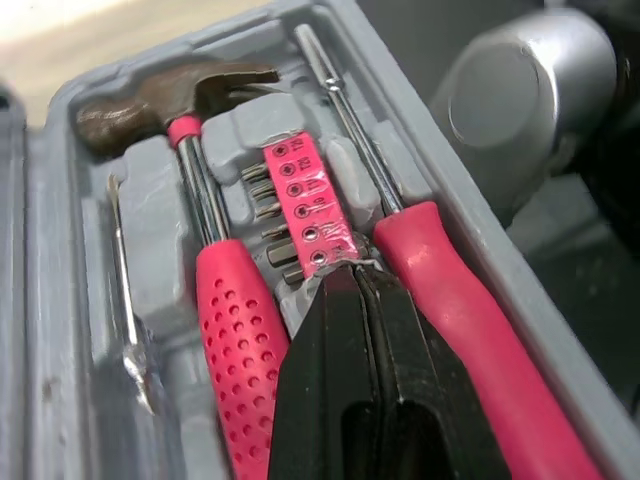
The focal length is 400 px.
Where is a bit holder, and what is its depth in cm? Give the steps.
Pixel: (301, 205)
Endpoints: (283, 211), (335, 194)
Apparent size = sqrt((335 - 283)^2 + (211 - 194)^2) = 55 px
True size ≈ 1.4 cm
Distance = focal length * true size / apparent size = 400 * 1.4 / 55 = 10.2 cm
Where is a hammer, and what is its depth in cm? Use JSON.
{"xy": [234, 330], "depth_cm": 9.2}
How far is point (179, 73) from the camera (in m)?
0.133
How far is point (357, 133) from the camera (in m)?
0.115
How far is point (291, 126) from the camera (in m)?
0.115
